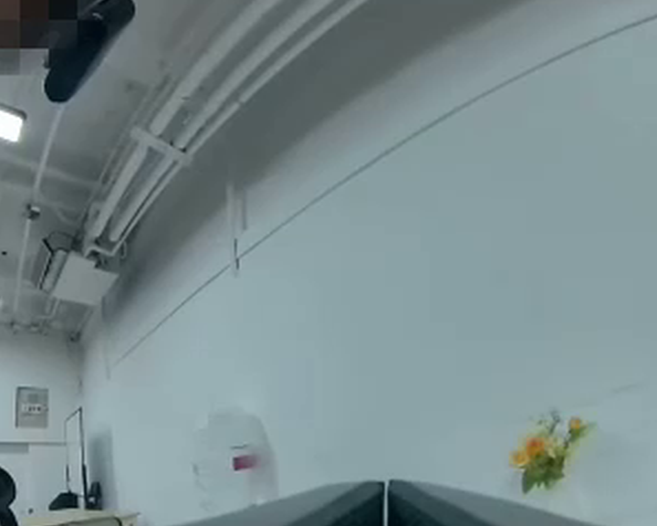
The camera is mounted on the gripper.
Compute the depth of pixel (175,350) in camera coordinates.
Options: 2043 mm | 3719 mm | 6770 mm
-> 2043 mm
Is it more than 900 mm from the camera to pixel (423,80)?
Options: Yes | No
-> Yes
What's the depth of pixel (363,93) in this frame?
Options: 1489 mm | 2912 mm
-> 1489 mm
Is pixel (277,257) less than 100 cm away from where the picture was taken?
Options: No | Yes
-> No
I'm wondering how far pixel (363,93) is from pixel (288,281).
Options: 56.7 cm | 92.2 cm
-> 92.2 cm
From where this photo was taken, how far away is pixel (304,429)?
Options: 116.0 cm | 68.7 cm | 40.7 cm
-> 116.0 cm
